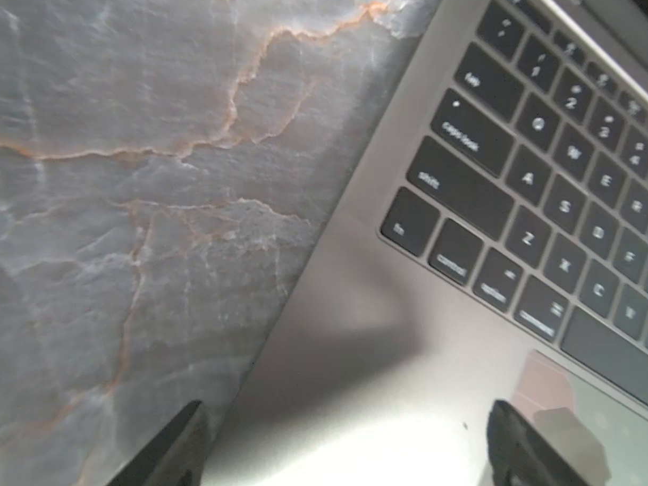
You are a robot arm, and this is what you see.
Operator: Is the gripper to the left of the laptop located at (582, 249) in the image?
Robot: yes
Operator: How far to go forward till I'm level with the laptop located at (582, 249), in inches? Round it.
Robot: 2 in
